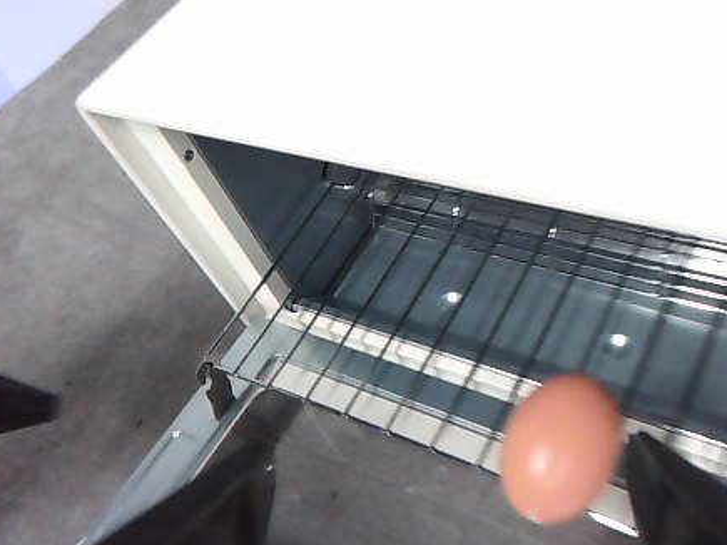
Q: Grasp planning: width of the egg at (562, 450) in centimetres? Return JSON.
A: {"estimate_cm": 6.3}
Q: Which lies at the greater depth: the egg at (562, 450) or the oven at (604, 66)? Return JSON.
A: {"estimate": "egg"}
